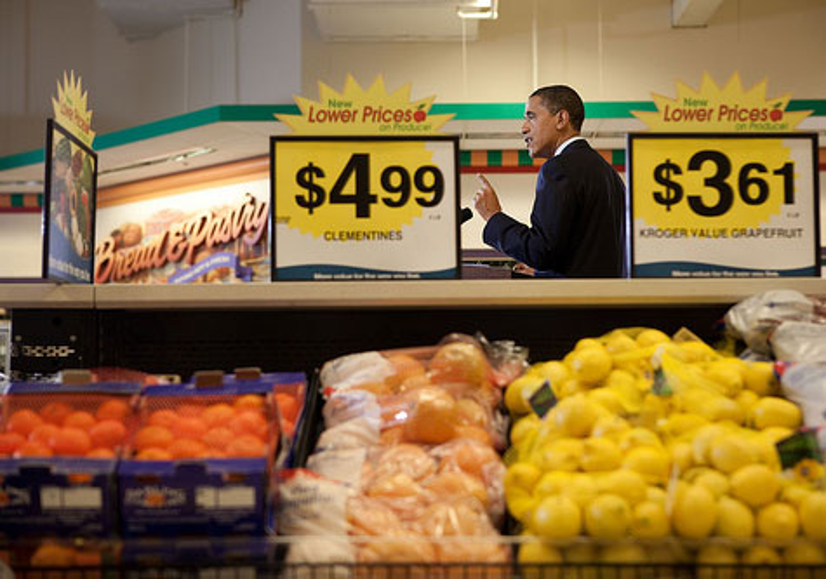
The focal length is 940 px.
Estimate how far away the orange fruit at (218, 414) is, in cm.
172.4
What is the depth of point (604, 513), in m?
1.453
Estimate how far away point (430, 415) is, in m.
1.868
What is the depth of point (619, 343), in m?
2.020
